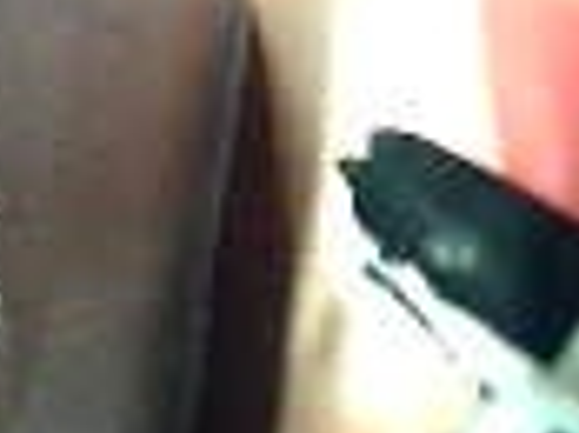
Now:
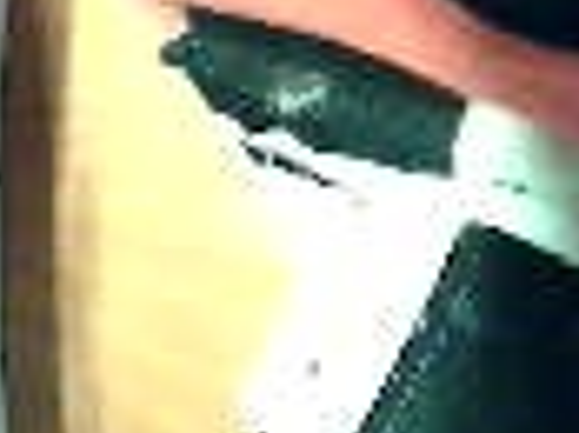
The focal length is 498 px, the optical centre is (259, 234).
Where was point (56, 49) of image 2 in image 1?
[301, 176]
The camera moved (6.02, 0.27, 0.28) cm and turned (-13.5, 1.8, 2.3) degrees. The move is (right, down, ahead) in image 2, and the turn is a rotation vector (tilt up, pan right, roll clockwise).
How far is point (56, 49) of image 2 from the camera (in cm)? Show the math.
In image 1: (301, 176)
Lens distortion: too large to triangulate
Depth by eye: about 12.4 cm
